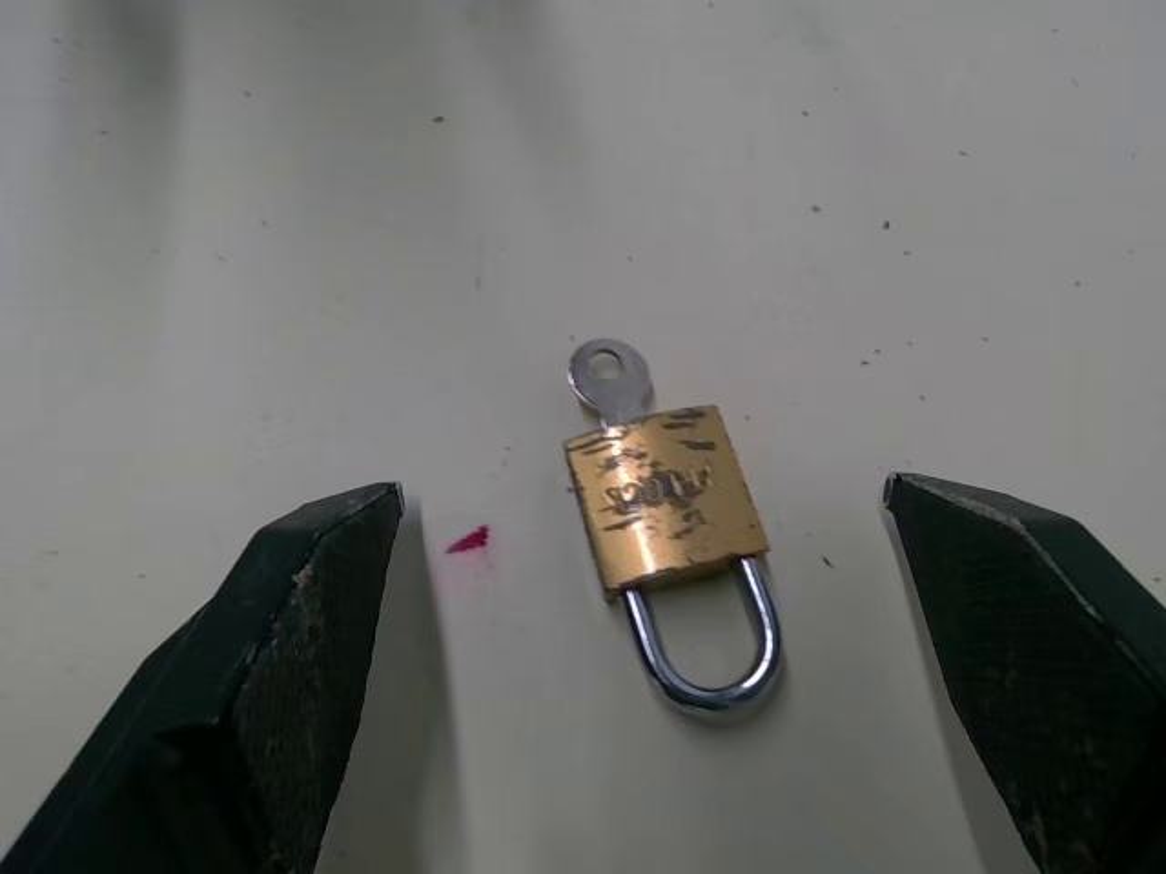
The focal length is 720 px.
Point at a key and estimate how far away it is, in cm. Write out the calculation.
Location: (609, 383)
Endpoints: (575, 392), (647, 368)
Size in pixels = √((647 - 575)² + (392 - 368)²) = 76 px
Real size ≈ 1.3 cm
Depth = focal length · real size / size in pixels = 720 · 1.3 / 76 = 12.3 cm
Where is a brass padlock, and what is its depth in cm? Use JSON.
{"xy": [667, 497], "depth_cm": 9.9}
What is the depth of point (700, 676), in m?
0.096
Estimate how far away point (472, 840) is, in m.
0.089
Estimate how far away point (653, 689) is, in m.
0.096
